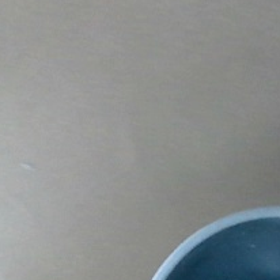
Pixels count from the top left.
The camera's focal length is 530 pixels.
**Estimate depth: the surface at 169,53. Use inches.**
8.7 in.

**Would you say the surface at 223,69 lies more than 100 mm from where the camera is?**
Yes.

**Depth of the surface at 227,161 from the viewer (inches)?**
8.7 in.

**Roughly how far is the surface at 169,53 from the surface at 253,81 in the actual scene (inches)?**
1.7 in.

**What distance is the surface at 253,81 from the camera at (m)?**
0.196 m.

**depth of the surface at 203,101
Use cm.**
21.8 cm.

